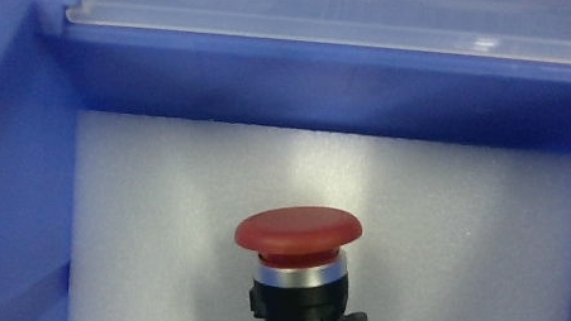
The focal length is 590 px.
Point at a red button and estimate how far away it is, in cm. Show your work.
Location: (300, 236)
Edges: (236, 236), (357, 236)
Apparent size = 357 − 236 = 121 px
Actual size ≈ 3.7 cm
Distance = focal length × actual size / apparent size = 590 × 3.7 / 121 = 18.0 cm
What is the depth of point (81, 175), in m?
0.201
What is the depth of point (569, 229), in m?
0.202
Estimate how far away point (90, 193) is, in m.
0.203
